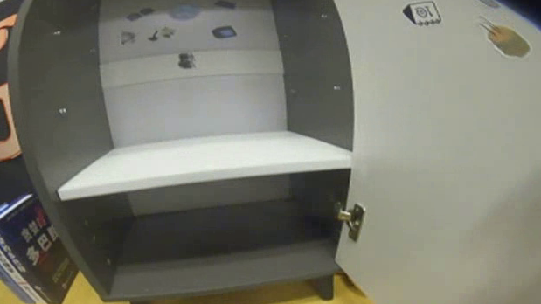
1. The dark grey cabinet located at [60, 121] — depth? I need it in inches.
12.4
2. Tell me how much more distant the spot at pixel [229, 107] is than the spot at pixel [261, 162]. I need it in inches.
9.9
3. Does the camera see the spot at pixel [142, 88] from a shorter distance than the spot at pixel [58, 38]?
no
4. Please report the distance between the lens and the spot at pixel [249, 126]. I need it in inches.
25.2
